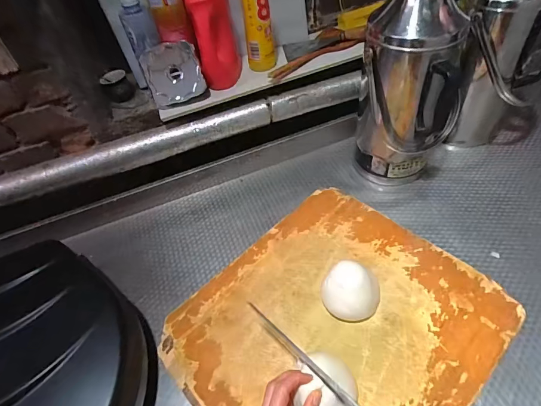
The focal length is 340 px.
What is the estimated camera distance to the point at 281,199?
2.341ft

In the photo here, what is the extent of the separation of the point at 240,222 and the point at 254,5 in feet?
1.318

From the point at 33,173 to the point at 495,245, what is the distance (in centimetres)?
85.2

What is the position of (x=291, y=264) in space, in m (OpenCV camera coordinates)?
(0.037, 0.109, 0.602)

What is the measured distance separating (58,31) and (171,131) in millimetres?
235

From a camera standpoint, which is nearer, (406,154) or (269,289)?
(269,289)

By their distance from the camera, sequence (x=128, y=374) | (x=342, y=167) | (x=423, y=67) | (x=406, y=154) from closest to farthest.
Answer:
(x=128, y=374)
(x=423, y=67)
(x=406, y=154)
(x=342, y=167)

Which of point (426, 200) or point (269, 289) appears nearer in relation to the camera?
point (269, 289)

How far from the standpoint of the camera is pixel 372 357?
49.2 cm

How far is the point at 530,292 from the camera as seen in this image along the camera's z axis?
0.540 m

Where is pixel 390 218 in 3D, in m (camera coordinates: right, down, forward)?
(0.227, 0.029, 0.648)

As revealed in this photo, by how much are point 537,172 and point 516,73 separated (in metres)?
0.208

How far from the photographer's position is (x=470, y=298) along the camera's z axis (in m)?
0.527

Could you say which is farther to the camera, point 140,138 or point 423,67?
point 140,138

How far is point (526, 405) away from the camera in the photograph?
0.444m

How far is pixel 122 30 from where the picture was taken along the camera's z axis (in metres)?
0.625

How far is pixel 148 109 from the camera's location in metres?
0.690

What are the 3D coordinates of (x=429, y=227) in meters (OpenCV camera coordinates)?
(0.295, 0.045, 0.635)

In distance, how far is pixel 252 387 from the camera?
48.3 centimetres

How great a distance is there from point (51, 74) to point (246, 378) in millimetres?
571

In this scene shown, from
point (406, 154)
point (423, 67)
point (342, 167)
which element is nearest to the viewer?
point (423, 67)

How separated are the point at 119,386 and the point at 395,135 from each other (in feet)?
1.931

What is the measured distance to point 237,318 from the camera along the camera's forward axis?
1.805 ft
